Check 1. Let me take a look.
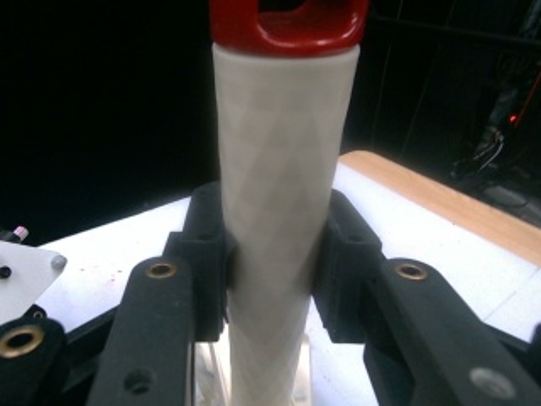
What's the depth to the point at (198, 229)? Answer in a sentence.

The camera sees the point at (198, 229) at a depth of 3.2 inches.

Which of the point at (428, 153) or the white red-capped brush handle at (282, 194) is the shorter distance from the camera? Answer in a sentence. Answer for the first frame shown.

Comparing the point at (428, 153) and the white red-capped brush handle at (282, 194), the smaller distance from the camera belongs to the white red-capped brush handle at (282, 194).

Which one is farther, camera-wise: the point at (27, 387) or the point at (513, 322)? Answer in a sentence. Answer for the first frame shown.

Of the point at (27, 387) and the point at (513, 322), the one with the larger depth is the point at (513, 322).

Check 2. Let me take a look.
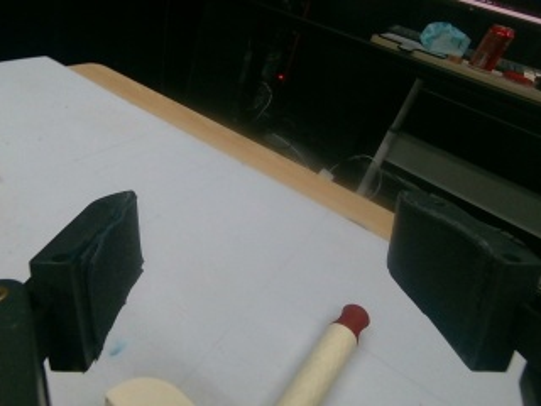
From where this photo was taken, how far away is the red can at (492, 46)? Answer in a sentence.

Seen from the camera, the red can at (492, 46) lies at a depth of 41.3 inches.

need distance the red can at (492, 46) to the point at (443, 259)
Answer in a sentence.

The vector from the red can at (492, 46) to the point at (443, 259) has a length of 47.1 inches.

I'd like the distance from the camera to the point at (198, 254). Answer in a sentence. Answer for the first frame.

In camera coordinates, the point at (198, 254) has a depth of 3.0 inches.

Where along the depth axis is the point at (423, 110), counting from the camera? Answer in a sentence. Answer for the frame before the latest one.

The point at (423, 110) has a depth from the camera of 50.3 inches.

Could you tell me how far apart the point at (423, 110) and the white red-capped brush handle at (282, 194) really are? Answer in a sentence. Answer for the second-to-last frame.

The actual distance between the point at (423, 110) and the white red-capped brush handle at (282, 194) is close to 52.9 inches.

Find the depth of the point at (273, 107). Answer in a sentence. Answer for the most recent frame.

The point at (273, 107) appears at a camera distance of 80.9 inches.

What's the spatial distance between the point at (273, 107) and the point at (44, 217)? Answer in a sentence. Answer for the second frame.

The real-world distance between the point at (273, 107) and the point at (44, 217) is approximately 72.9 inches.

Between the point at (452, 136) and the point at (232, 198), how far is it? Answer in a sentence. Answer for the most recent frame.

Going straight from the point at (232, 198) to the point at (452, 136) covers 54.9 inches.

